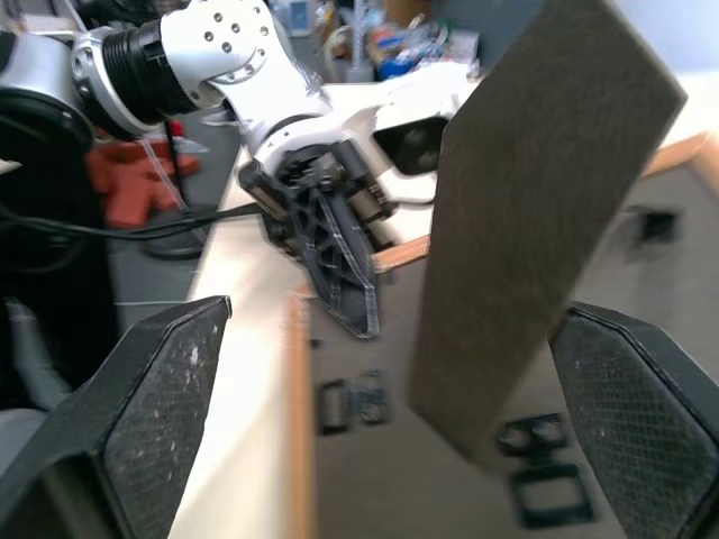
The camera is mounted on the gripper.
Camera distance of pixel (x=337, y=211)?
7.7 in

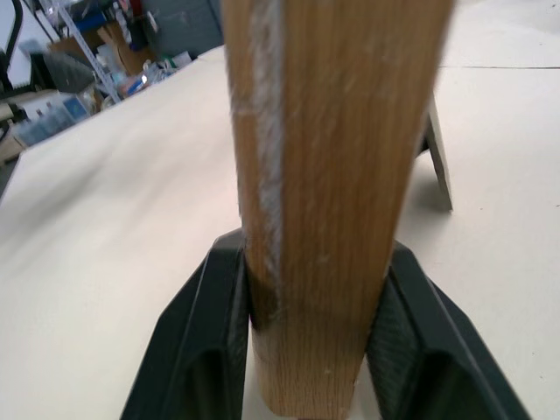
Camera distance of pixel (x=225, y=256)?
2.7 in

